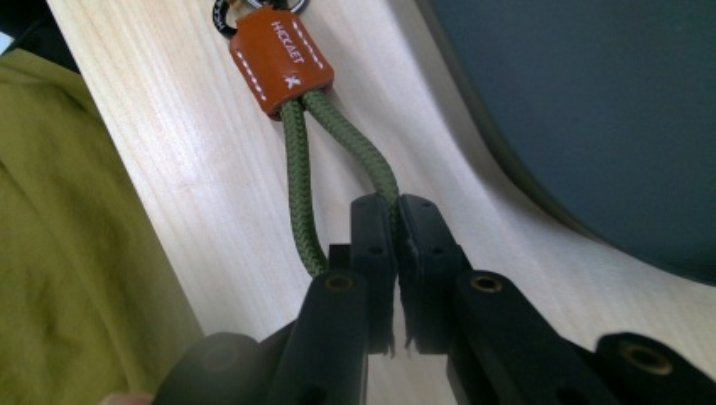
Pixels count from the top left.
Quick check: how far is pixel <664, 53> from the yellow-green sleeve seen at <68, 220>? 26.4 centimeters
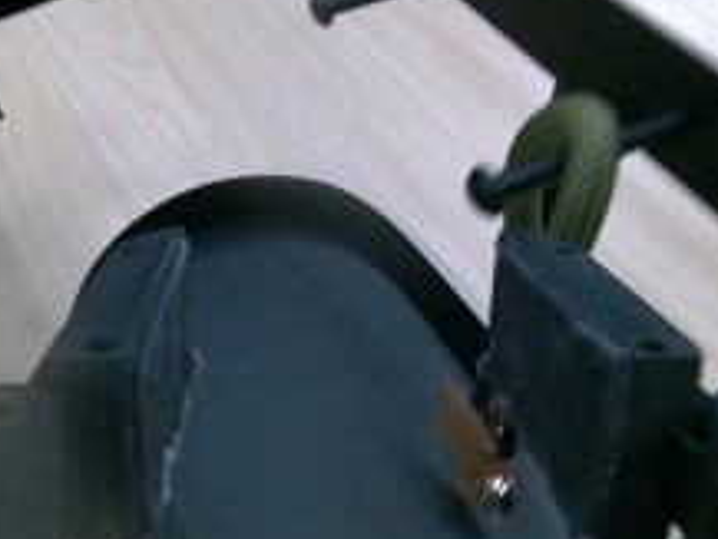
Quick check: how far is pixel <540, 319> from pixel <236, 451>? 22.5 centimeters
